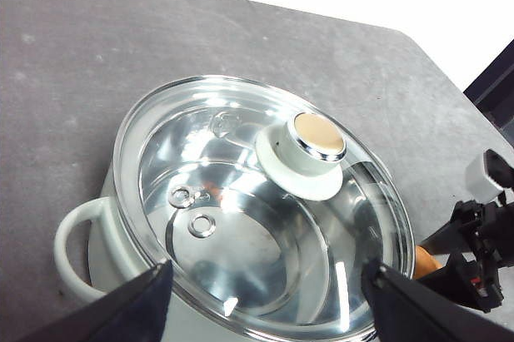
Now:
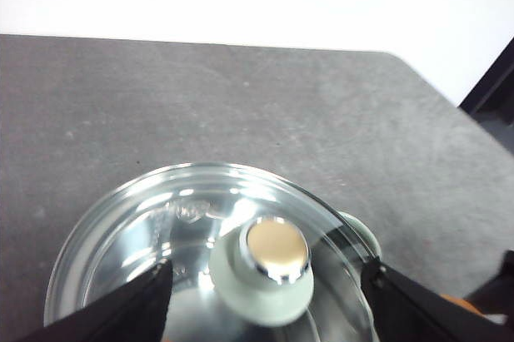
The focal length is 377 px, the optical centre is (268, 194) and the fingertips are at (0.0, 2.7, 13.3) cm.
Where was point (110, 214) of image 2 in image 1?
[162, 104]
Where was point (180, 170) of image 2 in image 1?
[223, 80]
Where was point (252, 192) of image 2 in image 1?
[284, 116]
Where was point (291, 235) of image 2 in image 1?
[330, 129]
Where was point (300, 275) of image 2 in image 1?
[336, 159]
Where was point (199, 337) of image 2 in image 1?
[224, 243]
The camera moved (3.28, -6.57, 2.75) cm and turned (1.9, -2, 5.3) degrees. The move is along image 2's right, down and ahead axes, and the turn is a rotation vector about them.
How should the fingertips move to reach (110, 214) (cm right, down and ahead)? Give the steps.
Same point in image 1: (162, 104)
Lens distortion: small
Without the rotation = (162, 104) rotated by (-1.9, 2, -5.3) degrees = (170, 127)
Disparity in y = 127 - 214 = -87 px
Pixels from centre = 127 - 194 = -67 px
Depth = (focal length * move down - pixels from centre * move ahead) / disparity = (377 * (-6.57) - (-67) * 2.75) / (-87) = (-2476.89 - (-184.25)) / (-87) = -2292.64 / (-87) = 26.4 cm
Right of the camera = (x - centre x) * depth / focal length = (110 - 268) * 26.4 / 377 = -11.1 cm
Down from the camera = (y - centre y) * depth / focal length = (214 - 194) * 26.4 / 377 = 1.4 cm
From the fingertips = (right, down, depth) - fingertips = (-11.1, 1.4, 26.4) - (0.0, 2.7, 13.3) = (-11.1, -1.3, 13.1) cm
If I closed now, would that point be between the fingertips? no
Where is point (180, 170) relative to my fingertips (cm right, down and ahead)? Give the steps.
Same point in image 1: (223, 80)
Lens distortion: small
Without the rotation = (223, 80) rotated by (-1.9, 2, -5.3) degrees = (227, 98)
Disparity in y = 98 - 170 = -72 px
Pixels from centre = 98 - 194 = -96 px
Depth = (focal length * move down - pixels from centre * move ahead) / disparity = (377 * (-6.57) - (-96) * 2.75) / (-72) = (-2476.89 - (-264)) / (-72) = -2212.89 / (-72) = 30.7 cm
Right of the camera = (x - centre x) * depth / focal length = (180 - 268) * 30.7 / 377 = -7.2 cm
Down from the camera = (y - centre y) * depth / focal length = (170 - 194) * 30.7 / 377 = -2.0 cm
From the fingertips = (right, down, depth) - fingertips = (-7.2, -2.0, 30.7) - (0.0, 2.7, 13.3) = (-7.2, -4.7, 17.4) cm
If I closed now, would that point be between the fingertips? no
